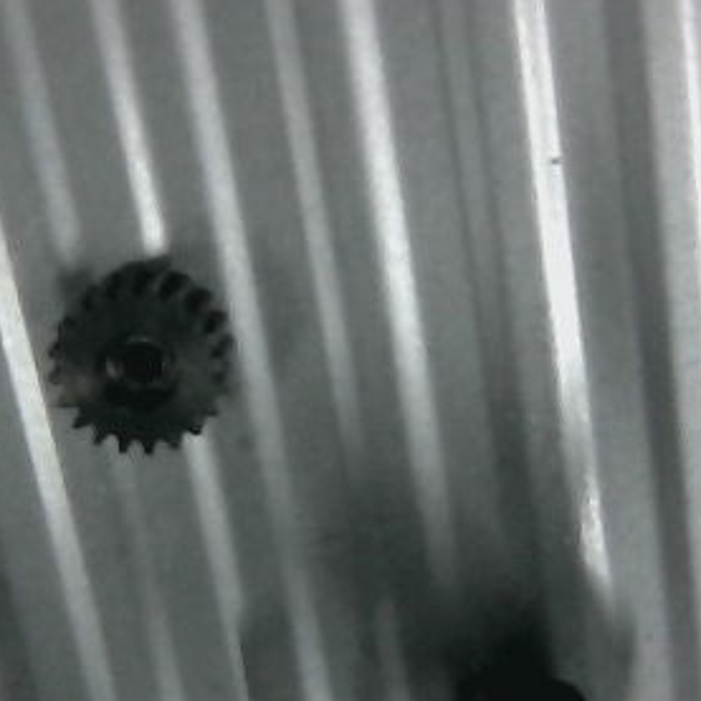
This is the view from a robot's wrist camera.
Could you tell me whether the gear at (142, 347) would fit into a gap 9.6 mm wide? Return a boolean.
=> false
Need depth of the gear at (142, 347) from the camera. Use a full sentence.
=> The z-distance from the camera to the gear at (142, 347) is 139 mm.
